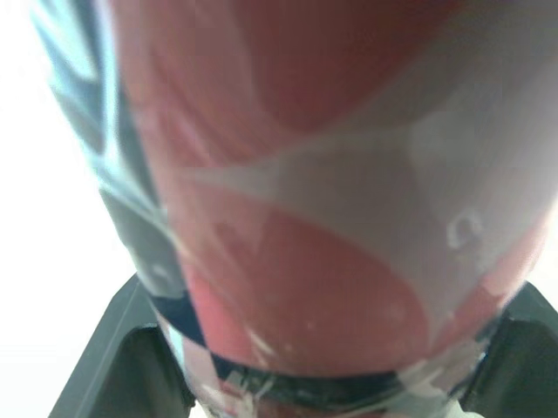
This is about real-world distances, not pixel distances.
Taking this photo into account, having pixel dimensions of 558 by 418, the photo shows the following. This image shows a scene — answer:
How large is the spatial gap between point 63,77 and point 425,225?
0.053 metres

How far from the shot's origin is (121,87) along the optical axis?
0.041m

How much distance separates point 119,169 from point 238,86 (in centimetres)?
2.2

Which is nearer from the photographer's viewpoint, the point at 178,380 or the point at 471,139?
the point at 471,139

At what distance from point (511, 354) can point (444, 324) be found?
15mm

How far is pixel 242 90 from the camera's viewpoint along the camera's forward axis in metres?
0.037

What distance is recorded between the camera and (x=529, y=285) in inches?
2.65

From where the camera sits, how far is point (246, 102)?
3.8 centimetres

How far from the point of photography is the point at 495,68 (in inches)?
1.54

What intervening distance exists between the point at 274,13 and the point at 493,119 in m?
0.030

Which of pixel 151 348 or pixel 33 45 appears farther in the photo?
pixel 151 348

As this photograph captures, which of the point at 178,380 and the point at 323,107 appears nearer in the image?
the point at 323,107

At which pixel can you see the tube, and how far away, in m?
(331, 200), 0.043 m

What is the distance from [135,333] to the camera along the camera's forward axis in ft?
0.203

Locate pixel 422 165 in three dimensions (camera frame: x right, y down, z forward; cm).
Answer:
(1.8, -0.5, 4.2)

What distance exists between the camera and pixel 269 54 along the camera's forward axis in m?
0.036

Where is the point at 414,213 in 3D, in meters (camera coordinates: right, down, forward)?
(0.018, 0.001, 0.046)

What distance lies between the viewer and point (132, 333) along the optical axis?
6.2cm
